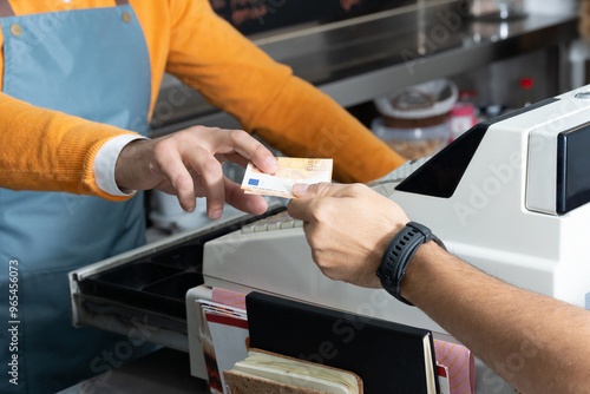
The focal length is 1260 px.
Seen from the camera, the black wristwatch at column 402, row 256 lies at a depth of 121.0 centimetres.
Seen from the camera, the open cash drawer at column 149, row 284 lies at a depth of 147.5 centimetres.
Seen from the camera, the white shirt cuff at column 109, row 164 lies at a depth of 134.1 centimetres.
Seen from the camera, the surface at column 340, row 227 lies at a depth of 125.1 centimetres.
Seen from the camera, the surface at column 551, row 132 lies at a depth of 119.5 centimetres.
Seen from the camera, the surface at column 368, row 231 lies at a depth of 124.8 centimetres.
